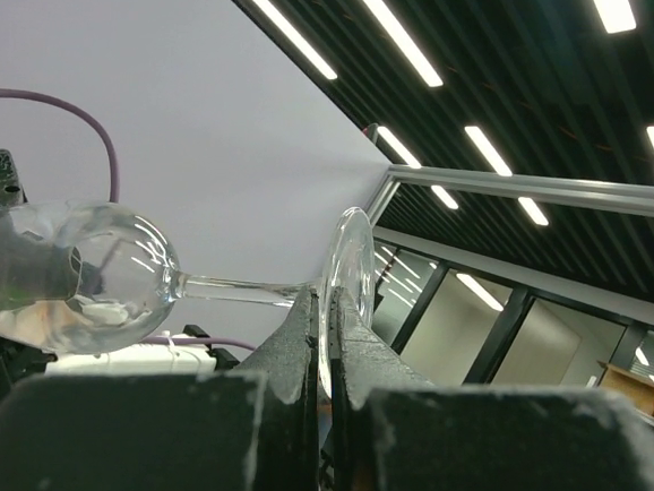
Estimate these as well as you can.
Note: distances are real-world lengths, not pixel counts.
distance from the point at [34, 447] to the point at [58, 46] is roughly 0.78 m
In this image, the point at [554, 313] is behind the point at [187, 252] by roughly 3.12 m.
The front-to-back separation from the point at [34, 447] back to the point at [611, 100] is 2.04 m.
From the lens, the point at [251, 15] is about 3.01 m away.
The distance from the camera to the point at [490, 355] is 4.06 m.
